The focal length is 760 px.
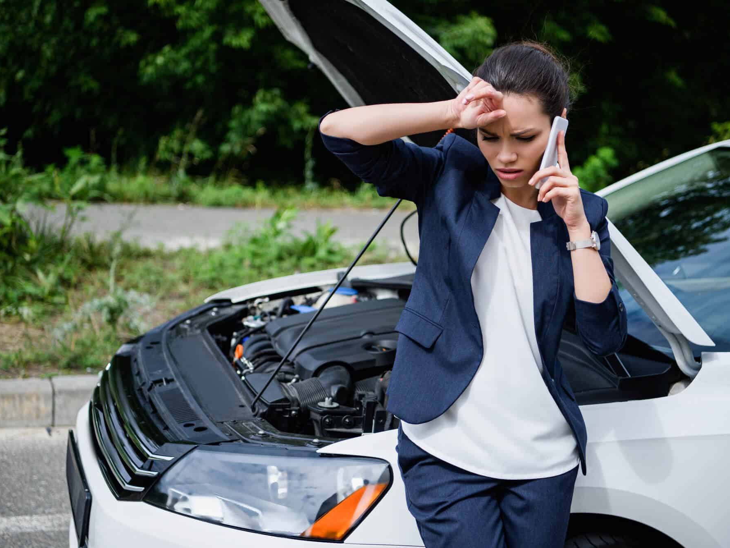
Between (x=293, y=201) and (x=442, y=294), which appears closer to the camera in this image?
(x=442, y=294)

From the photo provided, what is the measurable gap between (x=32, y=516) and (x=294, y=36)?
213 cm

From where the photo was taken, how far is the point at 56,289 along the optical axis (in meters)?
5.05

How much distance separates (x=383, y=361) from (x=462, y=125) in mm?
1233

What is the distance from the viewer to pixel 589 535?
185 cm

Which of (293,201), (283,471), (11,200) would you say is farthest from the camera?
(293,201)

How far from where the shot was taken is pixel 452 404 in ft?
5.01

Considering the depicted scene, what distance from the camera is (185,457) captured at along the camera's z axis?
188cm

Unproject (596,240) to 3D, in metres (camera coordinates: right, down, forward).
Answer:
(0.46, -0.07, 1.48)

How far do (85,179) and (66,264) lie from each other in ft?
2.06

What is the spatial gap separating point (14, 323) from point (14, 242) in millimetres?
745

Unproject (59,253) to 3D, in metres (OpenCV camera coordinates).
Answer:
(-2.19, -0.15, 5.46)

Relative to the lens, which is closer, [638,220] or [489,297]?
[489,297]

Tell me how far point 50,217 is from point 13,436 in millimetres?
3515

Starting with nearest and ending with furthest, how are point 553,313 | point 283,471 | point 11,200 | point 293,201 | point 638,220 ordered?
point 553,313 → point 283,471 → point 638,220 → point 11,200 → point 293,201

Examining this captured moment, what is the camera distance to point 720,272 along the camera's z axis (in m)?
2.48

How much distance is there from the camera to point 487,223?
59.9 inches

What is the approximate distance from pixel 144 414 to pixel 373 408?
0.67 m

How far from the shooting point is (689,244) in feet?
8.74

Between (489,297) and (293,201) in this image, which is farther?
(293,201)

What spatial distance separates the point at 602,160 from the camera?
8.44 metres

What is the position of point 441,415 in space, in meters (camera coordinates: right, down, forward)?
(0.15, 0.29, 1.53)

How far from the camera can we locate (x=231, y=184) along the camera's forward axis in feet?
32.4
